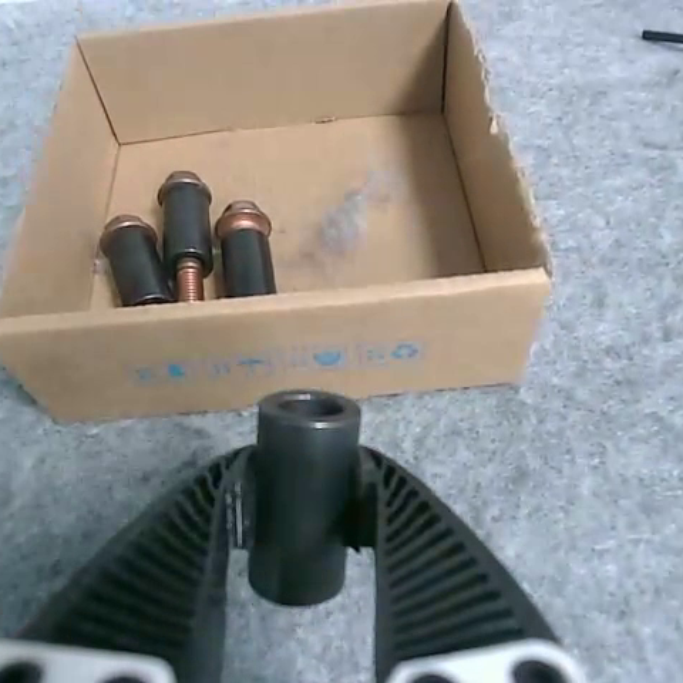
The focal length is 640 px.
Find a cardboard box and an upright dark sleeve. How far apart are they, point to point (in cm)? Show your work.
Cardboard box: pixel (265, 356), depth ≈ 18.3 cm
Upright dark sleeve: pixel (305, 477), depth ≈ 11.8 cm
Gap in the image plane ≈ 2.6 cm
Depth gap = 18.3 − 11.8 = 6.5 cm
Total distance = √(gap in the image plane² + depth gap²) = √(2.6² + 6.5²) = 7.0 cm
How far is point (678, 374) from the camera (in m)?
0.204
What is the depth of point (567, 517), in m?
0.180
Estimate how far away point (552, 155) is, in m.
0.271
